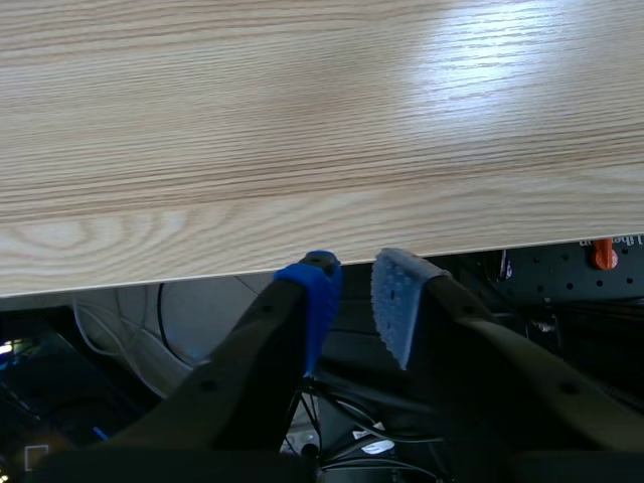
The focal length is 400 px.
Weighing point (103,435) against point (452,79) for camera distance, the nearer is point (452,79).
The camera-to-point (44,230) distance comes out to 19.7 centimetres.
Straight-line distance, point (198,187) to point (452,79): 13.7 centimetres.
